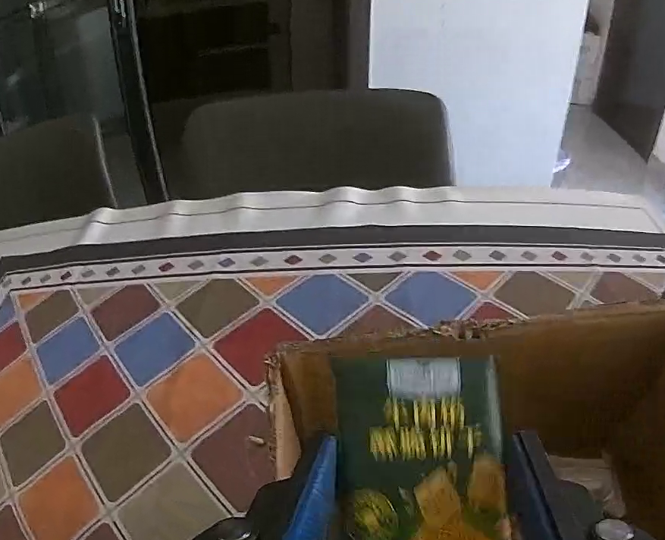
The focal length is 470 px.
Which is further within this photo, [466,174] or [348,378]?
[466,174]

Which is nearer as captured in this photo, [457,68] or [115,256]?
[115,256]

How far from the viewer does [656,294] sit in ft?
1.359

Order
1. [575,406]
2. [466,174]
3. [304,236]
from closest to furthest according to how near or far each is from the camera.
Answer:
[575,406], [304,236], [466,174]

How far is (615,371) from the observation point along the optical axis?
221 millimetres

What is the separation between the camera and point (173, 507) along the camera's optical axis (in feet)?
0.937

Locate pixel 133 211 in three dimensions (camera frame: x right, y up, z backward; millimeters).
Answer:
(-280, 85, -610)

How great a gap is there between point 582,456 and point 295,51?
1455 millimetres

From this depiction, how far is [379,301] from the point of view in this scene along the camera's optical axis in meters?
0.433

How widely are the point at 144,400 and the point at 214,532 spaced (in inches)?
12.75

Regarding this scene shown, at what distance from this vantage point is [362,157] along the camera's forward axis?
611mm

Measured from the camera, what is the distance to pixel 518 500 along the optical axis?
90mm

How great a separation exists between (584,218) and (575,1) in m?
0.909

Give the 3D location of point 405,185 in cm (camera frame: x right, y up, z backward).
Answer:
(9.5, 11.5, -61.7)

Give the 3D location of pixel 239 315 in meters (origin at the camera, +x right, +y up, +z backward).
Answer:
(-0.088, -0.041, -0.432)

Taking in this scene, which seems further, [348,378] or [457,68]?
[457,68]

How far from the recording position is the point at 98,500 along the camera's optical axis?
290 millimetres

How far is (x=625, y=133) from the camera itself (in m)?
2.691

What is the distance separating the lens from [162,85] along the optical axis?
302.1 centimetres

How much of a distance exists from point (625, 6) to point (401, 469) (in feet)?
11.991

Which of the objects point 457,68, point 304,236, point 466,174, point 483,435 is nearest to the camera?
point 483,435

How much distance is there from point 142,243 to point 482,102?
1.067 meters

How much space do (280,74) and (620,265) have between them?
52.99 inches
